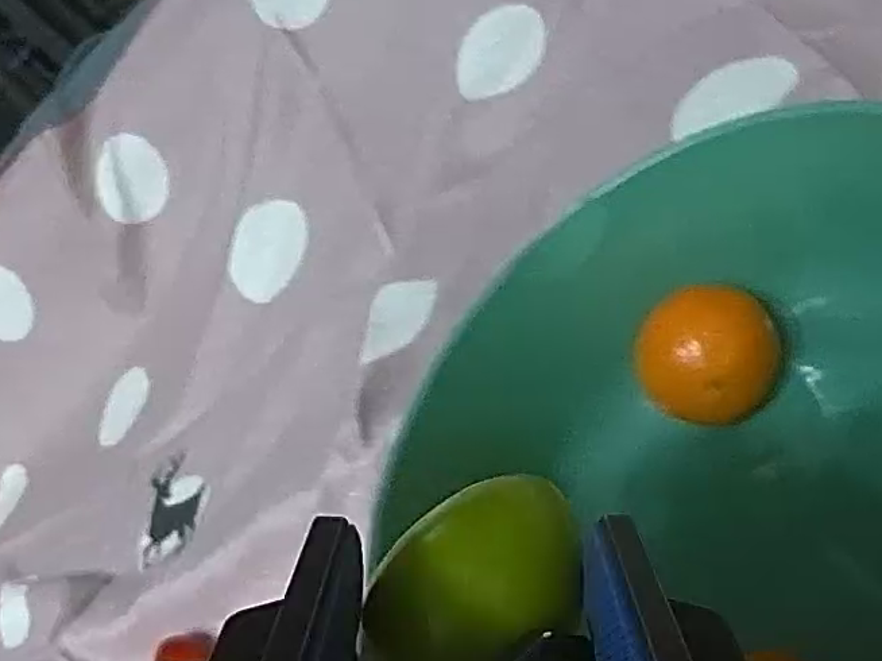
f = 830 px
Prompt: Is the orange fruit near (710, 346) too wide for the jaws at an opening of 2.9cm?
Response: yes

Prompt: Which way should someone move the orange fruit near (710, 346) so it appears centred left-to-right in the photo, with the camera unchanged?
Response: left

